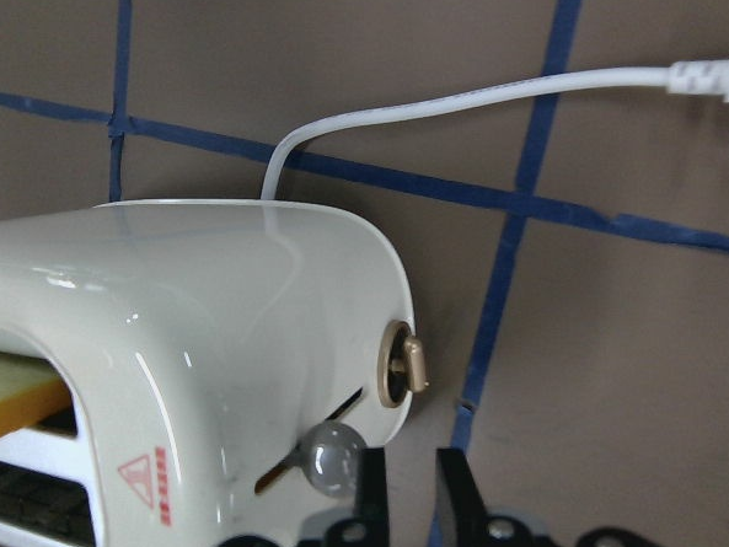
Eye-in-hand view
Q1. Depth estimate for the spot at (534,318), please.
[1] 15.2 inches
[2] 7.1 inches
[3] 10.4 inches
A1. [3]

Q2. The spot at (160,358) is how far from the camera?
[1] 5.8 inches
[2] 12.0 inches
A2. [1]

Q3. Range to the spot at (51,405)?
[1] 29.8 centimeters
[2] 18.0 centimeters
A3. [2]

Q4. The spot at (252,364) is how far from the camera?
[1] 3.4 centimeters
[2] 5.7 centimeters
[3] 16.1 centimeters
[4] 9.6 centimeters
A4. [3]

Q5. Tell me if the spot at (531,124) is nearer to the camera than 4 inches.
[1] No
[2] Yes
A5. [1]

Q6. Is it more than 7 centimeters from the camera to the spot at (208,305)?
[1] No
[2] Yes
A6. [2]

